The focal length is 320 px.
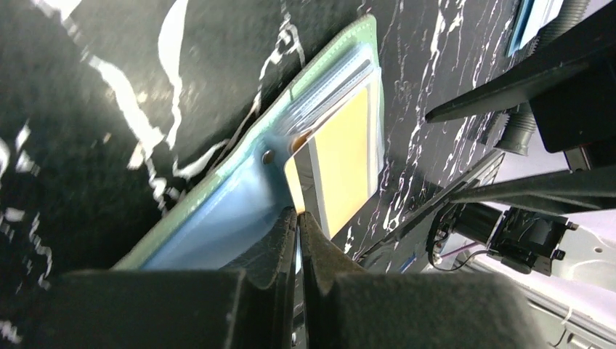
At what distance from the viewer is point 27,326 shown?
0.295ft

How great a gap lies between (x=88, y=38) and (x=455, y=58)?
0.883 ft

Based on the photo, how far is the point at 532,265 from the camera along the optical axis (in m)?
0.430

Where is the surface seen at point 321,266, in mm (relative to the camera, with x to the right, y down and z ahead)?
(5, 22, 80)

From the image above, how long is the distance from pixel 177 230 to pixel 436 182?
1.107 ft

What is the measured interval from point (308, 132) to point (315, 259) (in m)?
0.057

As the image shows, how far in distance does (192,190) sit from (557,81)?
196 mm

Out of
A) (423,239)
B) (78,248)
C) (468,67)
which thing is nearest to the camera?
(78,248)

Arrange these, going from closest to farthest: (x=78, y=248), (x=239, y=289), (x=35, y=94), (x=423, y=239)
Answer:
(x=239, y=289), (x=35, y=94), (x=78, y=248), (x=423, y=239)

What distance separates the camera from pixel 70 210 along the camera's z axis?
8.7 centimetres

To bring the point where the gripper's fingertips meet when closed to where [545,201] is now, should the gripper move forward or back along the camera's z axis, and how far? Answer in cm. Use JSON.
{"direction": "forward", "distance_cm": 4.1}

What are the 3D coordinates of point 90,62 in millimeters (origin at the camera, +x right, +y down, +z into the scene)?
(-53, -29, 77)

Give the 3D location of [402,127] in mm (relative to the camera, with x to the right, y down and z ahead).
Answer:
(76, -37, 236)

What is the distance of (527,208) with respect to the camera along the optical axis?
0.656 feet

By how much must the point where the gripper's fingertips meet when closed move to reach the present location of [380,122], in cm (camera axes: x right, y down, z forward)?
(4.7, -4.9, 3.1)

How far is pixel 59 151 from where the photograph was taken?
0.261 feet

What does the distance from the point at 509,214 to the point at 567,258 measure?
0.095 metres

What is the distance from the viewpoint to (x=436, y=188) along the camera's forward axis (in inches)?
15.29

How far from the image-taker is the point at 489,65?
1.166 ft

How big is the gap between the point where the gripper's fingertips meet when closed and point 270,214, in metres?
0.016

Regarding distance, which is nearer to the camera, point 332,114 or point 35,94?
point 35,94

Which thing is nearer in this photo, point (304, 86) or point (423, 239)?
point (304, 86)

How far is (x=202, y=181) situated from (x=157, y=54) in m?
0.045

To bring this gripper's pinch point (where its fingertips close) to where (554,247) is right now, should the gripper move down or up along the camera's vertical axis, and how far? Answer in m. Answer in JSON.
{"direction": "down", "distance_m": 0.075}

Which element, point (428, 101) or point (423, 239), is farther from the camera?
point (423, 239)

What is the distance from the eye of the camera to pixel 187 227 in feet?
0.368

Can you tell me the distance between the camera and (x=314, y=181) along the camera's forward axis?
146 millimetres
